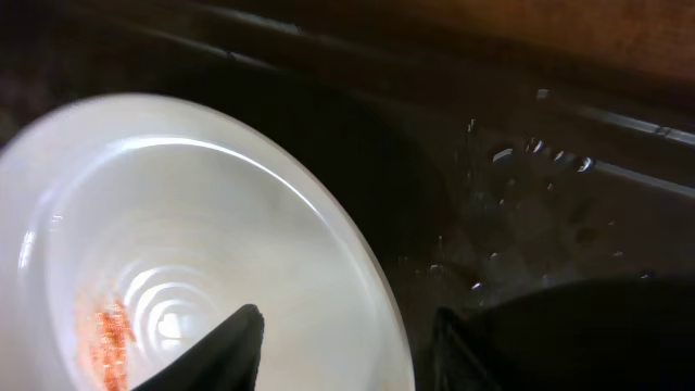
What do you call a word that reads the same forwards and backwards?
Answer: A palindrome
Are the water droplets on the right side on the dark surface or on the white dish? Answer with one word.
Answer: Surface
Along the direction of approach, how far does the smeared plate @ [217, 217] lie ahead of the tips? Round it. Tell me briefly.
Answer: Something like 0.05 metres.
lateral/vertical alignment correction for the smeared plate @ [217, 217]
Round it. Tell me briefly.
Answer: Move the gripper 0.05 metres to the left and 0.01 metres up.
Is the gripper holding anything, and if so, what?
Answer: It doesn't appear to be holding anything.
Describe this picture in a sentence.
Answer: A shiny white round dish with an orange-red smear sits on a dark, wet surface, with dark gripper tips showing at the bottom edge.
